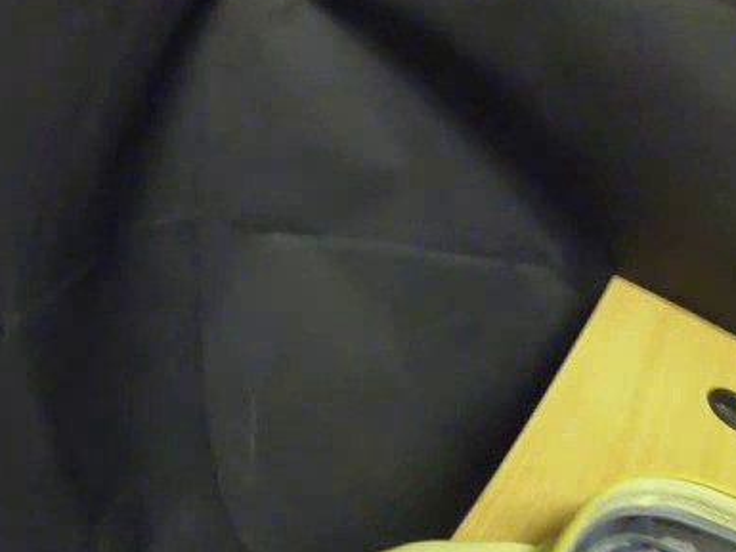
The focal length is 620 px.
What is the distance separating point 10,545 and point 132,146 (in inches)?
20.32

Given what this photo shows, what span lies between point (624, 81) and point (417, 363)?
1.300 feet

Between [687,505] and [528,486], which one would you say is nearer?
[687,505]

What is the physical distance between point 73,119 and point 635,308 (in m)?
0.55

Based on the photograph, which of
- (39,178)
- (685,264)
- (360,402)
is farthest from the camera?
(360,402)

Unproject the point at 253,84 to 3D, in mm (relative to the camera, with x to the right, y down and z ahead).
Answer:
(-101, -211, 553)

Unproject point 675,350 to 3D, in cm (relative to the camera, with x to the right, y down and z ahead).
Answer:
(28.6, 6.1, 51.6)

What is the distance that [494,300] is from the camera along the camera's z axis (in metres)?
0.64

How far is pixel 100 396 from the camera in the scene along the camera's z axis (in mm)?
584

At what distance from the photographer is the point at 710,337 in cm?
55.3

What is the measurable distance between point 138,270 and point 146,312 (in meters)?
0.06

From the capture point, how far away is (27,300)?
0.48 m

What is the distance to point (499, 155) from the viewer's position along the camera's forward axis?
577 mm

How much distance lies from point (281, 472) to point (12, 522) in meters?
0.34

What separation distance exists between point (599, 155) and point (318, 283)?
1.024ft

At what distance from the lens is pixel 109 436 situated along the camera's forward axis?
0.62 meters

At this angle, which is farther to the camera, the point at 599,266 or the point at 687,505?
the point at 599,266

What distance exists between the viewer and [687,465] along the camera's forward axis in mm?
376

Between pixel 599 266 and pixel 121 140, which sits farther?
pixel 599 266

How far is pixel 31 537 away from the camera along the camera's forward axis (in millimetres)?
571

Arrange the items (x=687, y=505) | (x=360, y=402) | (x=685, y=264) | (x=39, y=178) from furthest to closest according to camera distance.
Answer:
(x=360, y=402)
(x=685, y=264)
(x=39, y=178)
(x=687, y=505)

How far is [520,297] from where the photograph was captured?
637mm

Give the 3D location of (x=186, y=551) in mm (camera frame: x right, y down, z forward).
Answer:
(-270, 456, 791)
